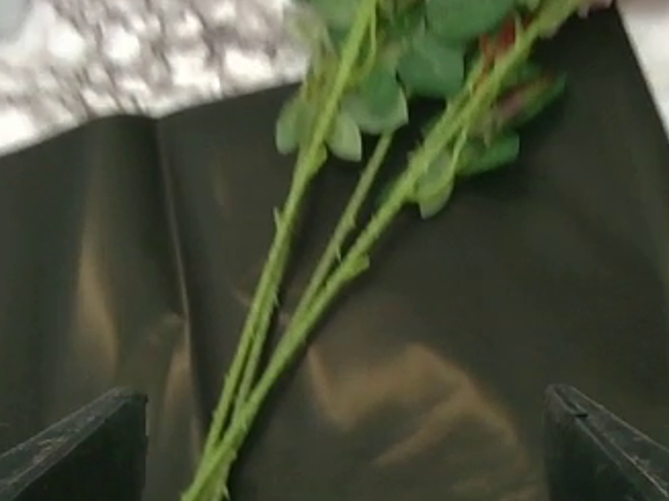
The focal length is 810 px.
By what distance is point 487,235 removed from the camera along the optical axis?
16.09 inches

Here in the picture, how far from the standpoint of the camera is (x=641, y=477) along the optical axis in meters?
0.09

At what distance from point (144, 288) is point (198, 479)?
118mm

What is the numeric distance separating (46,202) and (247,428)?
20.2 centimetres

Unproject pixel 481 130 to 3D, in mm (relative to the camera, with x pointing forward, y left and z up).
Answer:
(413, -75, 61)

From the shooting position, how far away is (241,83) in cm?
48.8

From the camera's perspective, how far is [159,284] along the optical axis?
451 millimetres

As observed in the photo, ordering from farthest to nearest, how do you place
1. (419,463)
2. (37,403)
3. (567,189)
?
(37,403), (567,189), (419,463)

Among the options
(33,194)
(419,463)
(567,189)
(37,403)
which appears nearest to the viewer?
(419,463)

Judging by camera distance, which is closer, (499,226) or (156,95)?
(499,226)

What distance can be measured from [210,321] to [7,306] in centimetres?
13.0

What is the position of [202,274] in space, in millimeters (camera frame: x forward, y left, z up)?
(445, 72, -13)

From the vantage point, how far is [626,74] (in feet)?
1.37

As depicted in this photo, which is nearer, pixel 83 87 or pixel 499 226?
pixel 499 226

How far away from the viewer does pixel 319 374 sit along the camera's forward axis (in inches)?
15.87

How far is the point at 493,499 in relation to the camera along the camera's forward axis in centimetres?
35.9

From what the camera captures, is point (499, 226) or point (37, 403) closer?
point (499, 226)

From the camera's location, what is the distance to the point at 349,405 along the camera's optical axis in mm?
393

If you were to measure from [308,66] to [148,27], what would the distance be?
138mm

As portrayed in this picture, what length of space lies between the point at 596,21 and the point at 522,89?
59 millimetres

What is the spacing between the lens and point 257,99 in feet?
1.57

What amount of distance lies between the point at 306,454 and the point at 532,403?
112 mm

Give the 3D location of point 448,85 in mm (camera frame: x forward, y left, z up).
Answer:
(417, -59, 84)
